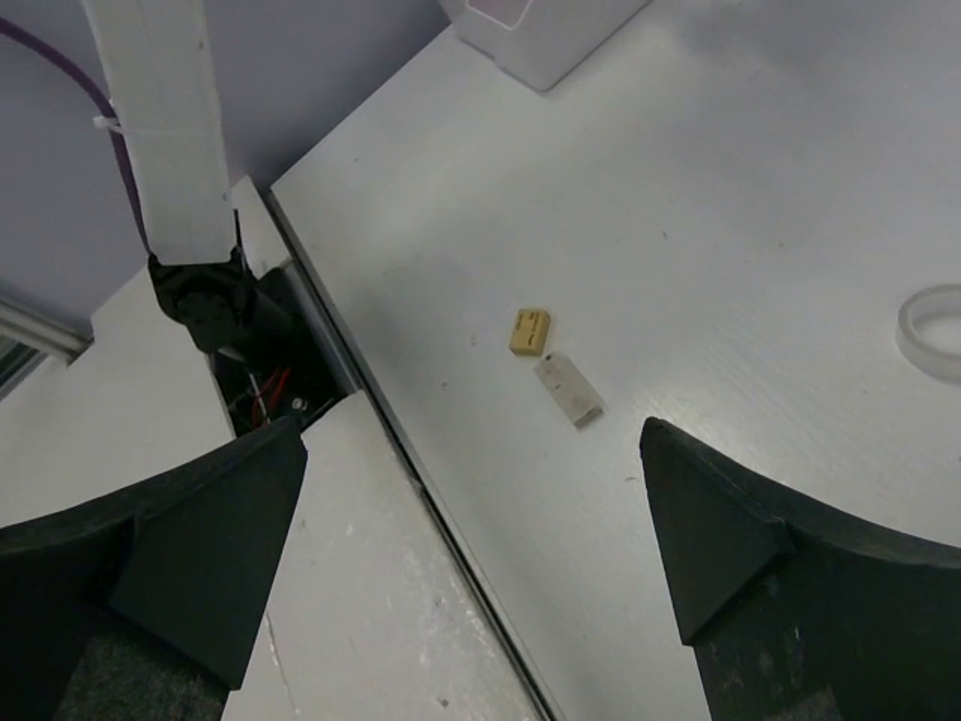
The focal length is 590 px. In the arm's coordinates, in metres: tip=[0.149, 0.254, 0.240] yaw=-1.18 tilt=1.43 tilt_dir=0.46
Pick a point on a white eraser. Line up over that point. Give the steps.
White eraser: pixel (559, 374)
Spot straight below the gripper: (667, 582)
Offset right in the image ≈ -0.050 m
Offset up in the image ≈ 0.135 m
Image right, in the arm's axes = (cos(yaw), sin(yaw)) = (cos(-1.18), sin(-1.18)) = (0.381, -0.925)
Image up, in the arm's axes = (-sin(yaw), cos(yaw)) = (0.925, 0.381)
Move = offset right × image right + offset up × image up = -0.050 × (0.381, -0.925) + 0.135 × (0.925, 0.381) = (0.106, 0.098) m
Target = tip + move = (0.149, 0.254) + (0.106, 0.098) = (0.255, 0.352) m
Length of the move = √(0.106² + 0.098²) = 0.144 m
Lined up already (within 0.02 m)? 0.144 ≥ 0.02, so no
